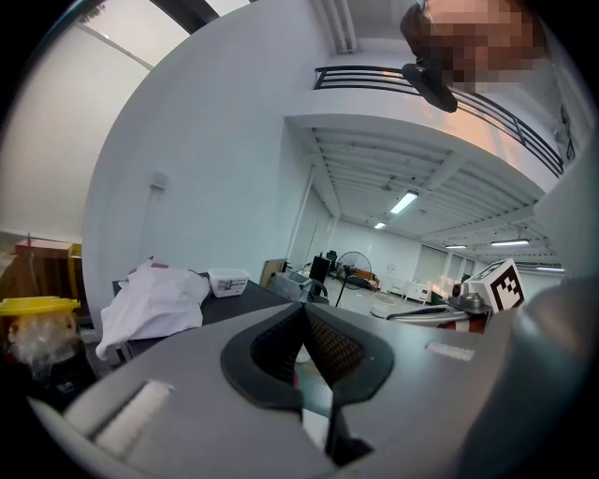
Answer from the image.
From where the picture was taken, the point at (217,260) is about 107.0cm away.
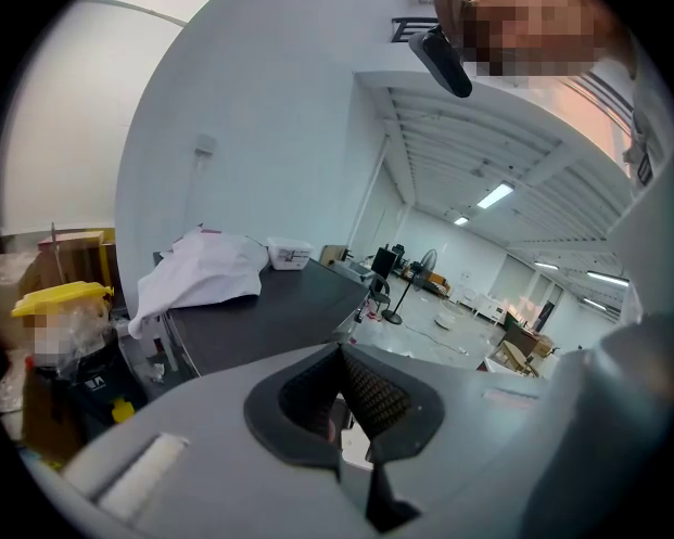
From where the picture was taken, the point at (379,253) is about 322.6cm away.
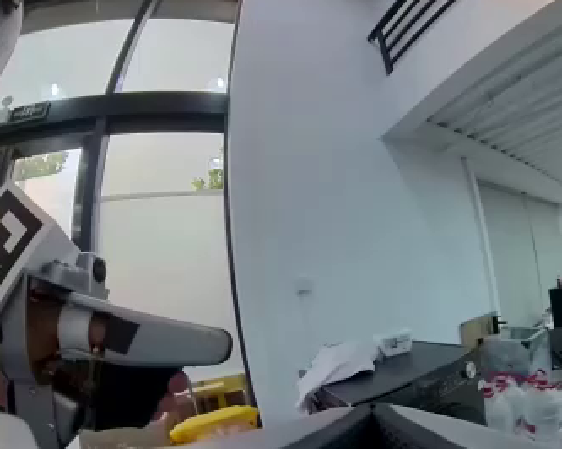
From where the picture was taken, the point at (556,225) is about 296.3cm away.
